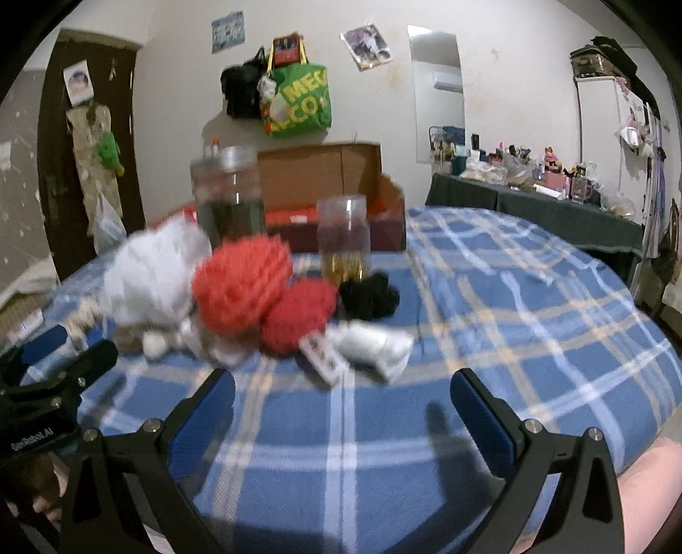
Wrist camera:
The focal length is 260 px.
[INFO] camera-nearest of the red pouf at (299, 314) and the smaller jar at (342, 238): The red pouf.
[INFO] line length the white pouf at (149, 272) to the open cardboard box at (324, 171): 43.2 cm.
[INFO] the black scrunchie at (371, 294) width (real): 4.1 cm.
[INFO] the blue plaid bed cover at (533, 333) to the orange pouf at (241, 287) straight line: 19.8 cm.
